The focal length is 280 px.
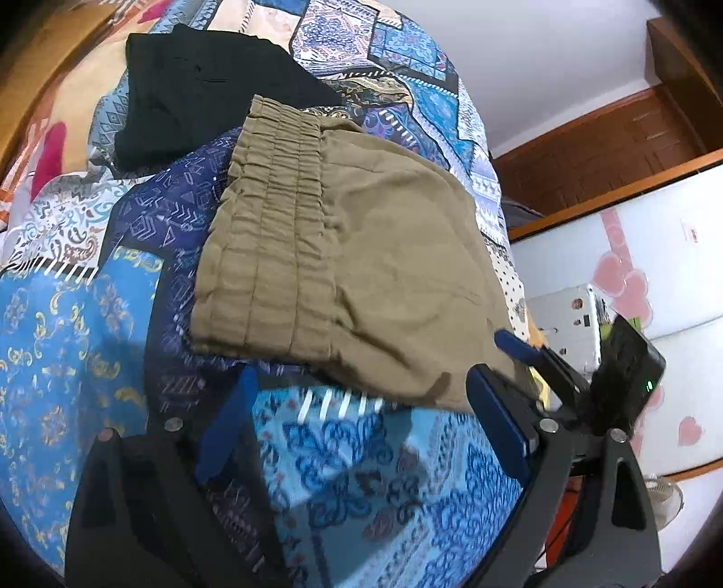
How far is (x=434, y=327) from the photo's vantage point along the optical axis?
0.492 feet

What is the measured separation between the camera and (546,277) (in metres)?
1.264

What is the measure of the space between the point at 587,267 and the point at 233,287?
1.548 metres

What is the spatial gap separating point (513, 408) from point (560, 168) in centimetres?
235.3

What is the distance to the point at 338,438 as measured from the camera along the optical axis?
0.359 feet

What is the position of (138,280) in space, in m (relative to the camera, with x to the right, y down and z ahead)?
(-0.118, -0.006, 0.110)

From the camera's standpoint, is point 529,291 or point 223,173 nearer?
point 223,173

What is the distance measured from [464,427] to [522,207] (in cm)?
196.6

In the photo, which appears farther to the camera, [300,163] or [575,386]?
[575,386]

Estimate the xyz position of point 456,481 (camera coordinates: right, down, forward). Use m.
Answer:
(0.052, 0.106, 0.122)

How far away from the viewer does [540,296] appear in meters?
1.028

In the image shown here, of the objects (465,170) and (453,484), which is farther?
(465,170)

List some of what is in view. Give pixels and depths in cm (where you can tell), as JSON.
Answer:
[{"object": "folded black garment", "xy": [198, 90], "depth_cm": 20.7}, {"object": "white cabinet", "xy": [654, 271]}, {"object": "elastic waistband", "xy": [271, 212], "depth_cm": 12.1}, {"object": "patterned bed quilt", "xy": [91, 343]}]

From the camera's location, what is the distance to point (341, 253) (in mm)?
137

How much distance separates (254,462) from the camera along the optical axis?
0.086 m

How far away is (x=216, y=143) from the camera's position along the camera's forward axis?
172 mm

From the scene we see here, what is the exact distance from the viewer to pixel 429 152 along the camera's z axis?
0.336 metres
